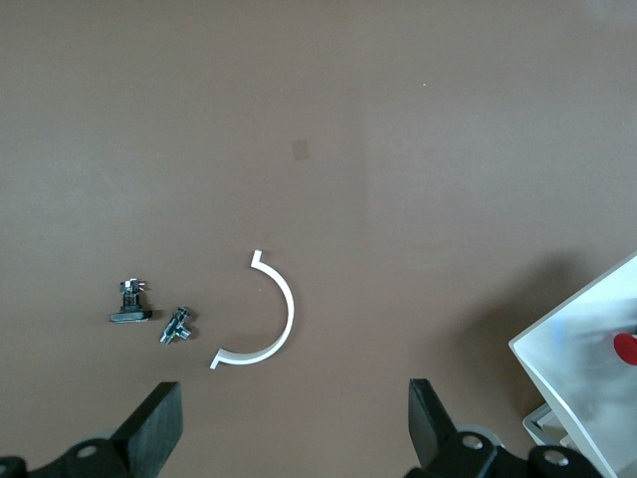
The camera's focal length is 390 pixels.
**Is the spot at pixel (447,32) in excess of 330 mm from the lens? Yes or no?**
Yes

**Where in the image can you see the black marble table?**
I can't spot any black marble table.

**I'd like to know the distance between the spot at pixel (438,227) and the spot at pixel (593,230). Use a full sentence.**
distance from the spot at pixel (438,227) to the spot at pixel (593,230) is roughly 251 mm

